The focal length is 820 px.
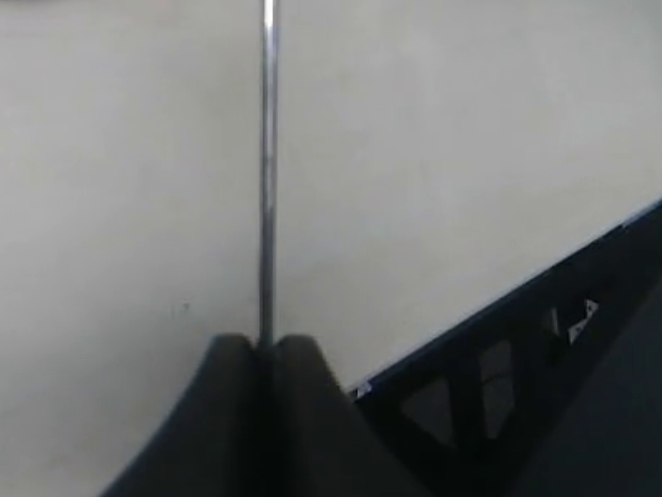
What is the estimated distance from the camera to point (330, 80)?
261 millimetres

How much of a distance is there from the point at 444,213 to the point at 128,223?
0.444 ft

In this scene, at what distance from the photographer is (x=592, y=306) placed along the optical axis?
0.48 m

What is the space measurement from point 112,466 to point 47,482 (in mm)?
17

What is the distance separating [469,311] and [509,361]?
0.679ft

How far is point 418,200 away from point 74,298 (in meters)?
0.14

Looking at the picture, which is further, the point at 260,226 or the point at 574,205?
the point at 574,205

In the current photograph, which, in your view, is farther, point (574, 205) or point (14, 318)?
point (574, 205)

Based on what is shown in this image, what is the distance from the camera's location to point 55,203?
194 mm

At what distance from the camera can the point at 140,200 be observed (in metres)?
0.21

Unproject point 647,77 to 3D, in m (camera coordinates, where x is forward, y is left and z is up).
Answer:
(0.415, -0.155, 0.085)

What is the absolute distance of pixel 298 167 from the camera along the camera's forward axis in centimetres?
25.2

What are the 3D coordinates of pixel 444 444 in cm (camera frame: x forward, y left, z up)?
(52.0, -6.8, -11.8)

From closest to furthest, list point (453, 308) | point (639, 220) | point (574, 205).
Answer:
point (453, 308) → point (574, 205) → point (639, 220)

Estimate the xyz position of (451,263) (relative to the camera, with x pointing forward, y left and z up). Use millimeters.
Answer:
(310, -44, -5)

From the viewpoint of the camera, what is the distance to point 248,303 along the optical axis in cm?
23.9

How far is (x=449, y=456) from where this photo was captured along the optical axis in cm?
50.3

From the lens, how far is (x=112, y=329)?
20.7 cm

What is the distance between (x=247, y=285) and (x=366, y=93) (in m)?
0.08

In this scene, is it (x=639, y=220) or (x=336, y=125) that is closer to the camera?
(x=336, y=125)

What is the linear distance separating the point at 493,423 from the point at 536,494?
0.07 meters

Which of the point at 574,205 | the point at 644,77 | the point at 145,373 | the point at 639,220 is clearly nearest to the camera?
the point at 145,373

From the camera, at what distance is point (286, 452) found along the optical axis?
0.295ft
